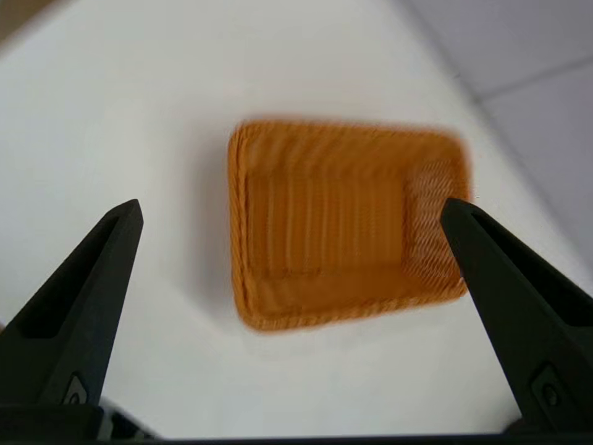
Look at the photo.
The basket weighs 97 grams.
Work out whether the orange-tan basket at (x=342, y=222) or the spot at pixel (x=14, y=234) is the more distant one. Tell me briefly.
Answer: The orange-tan basket at (x=342, y=222) is the more distant one.
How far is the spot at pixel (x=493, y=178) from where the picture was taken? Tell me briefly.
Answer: The depth is 658 millimeters.
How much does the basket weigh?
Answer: The basket weighs 97 grams.
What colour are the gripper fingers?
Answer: Black
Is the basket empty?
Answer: Yes, it is empty
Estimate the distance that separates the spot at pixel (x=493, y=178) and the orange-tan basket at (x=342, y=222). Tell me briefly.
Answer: Estimated: 301 millimeters.
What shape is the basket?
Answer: Rectangular with rounded corners
